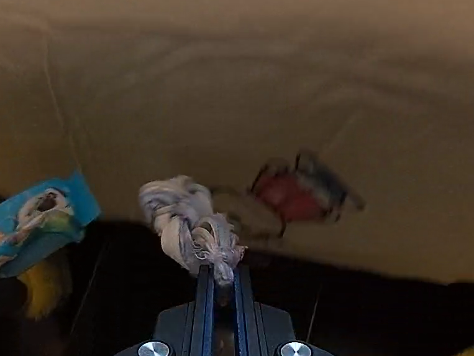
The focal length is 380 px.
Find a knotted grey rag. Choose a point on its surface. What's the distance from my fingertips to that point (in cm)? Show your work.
Where the fingertips would meet: at (220, 291), depth ≈ 12.9 cm
Knotted grey rag: at (189, 224), depth ≈ 13.0 cm
Forward = object depth − fingertip depth = 13.0 − 12.9 = 0.1 cm
Right of the fingertips ≈ -1.1 cm
Down from the fingertips ≈ -2.3 cm
Distance = √(forward² + right² + down²) = √(0.1² + (-1.1)² + (-2.3)²) = 2.6 cm
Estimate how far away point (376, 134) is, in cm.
14.0
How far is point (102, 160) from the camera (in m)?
0.215
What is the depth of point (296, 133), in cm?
15.3
